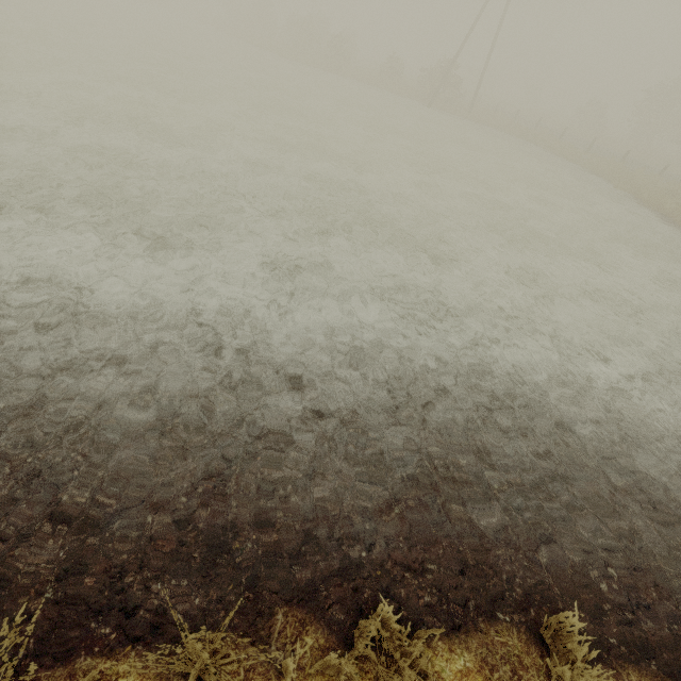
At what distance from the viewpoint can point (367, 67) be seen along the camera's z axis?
34.1 metres

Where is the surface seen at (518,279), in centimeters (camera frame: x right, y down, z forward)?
(390, -134, 745)

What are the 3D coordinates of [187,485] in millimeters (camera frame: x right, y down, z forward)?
(-1264, 1202, 2818)

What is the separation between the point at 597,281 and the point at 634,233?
6.40 metres

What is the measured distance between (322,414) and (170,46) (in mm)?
31222

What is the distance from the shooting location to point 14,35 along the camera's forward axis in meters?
15.8

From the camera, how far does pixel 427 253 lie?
7.41 meters

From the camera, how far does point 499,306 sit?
6324mm

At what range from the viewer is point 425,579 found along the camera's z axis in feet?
8.73

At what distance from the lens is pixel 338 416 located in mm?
3670

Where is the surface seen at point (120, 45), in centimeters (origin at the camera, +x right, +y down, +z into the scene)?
(-1294, -1738, 2005)

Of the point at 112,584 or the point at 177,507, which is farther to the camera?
the point at 177,507

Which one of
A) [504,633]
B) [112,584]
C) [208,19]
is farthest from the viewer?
[208,19]

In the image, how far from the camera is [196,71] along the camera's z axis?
60.5ft

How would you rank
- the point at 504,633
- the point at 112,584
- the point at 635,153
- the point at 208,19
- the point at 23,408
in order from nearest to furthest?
the point at 112,584
the point at 504,633
the point at 23,408
the point at 635,153
the point at 208,19

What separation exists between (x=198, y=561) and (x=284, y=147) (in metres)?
11.9

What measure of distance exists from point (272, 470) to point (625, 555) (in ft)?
11.0

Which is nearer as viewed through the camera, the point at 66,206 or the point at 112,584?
the point at 112,584

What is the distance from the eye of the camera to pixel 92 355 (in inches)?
142

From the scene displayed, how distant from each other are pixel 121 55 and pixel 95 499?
23698 mm

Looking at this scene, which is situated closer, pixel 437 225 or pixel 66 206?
pixel 66 206

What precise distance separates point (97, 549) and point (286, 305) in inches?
133

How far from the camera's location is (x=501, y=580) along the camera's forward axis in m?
2.78
